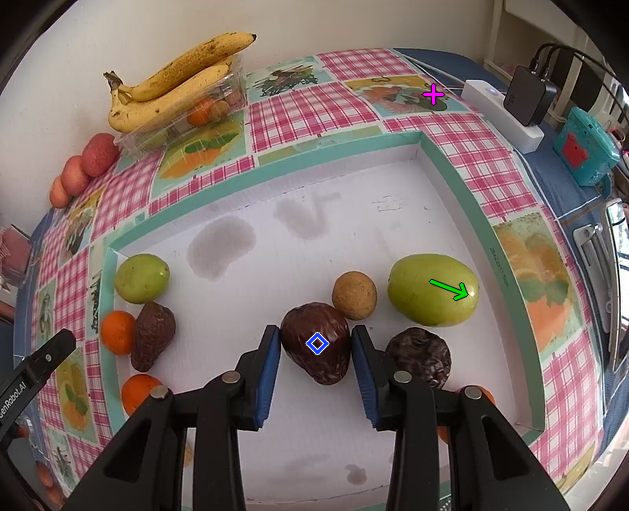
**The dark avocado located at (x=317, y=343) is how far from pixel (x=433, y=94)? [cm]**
They're about 29 cm apart.

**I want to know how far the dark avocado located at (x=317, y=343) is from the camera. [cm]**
11 cm, roughly.

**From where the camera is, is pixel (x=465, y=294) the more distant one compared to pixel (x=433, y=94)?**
nope

